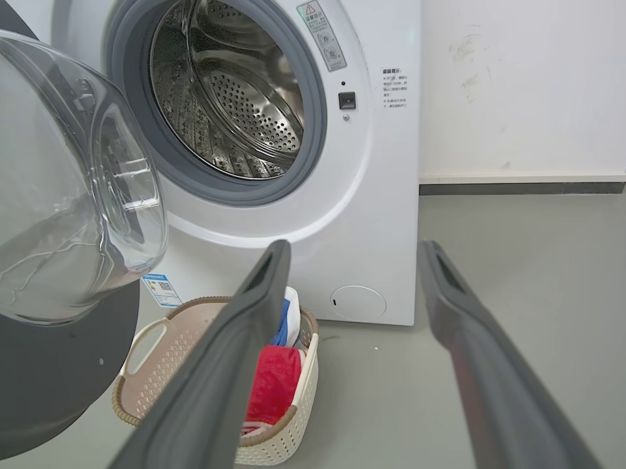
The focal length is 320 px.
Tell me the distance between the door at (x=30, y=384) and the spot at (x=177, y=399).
About 32 cm
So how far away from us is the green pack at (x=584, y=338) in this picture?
I can't tell, because I don't see any green pack.
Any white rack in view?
No
